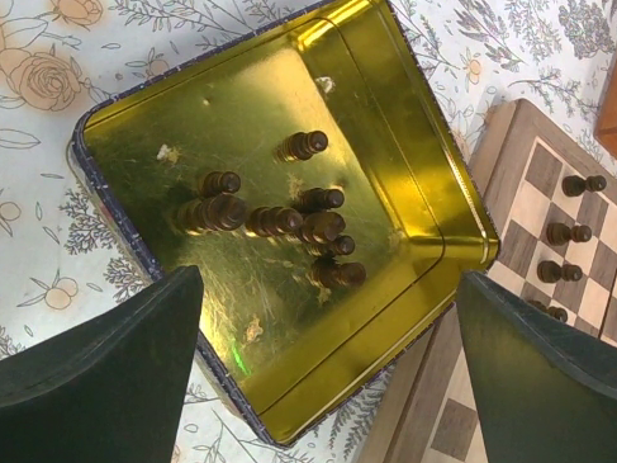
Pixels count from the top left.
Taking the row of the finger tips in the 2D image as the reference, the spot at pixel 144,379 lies below it.
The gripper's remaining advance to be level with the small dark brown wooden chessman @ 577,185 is 17.8 cm.
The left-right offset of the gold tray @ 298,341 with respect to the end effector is 2.0 cm left.
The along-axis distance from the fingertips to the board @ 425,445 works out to 1.7 cm.
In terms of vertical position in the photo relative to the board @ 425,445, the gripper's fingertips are further up.
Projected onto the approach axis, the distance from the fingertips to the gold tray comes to 5.5 cm.
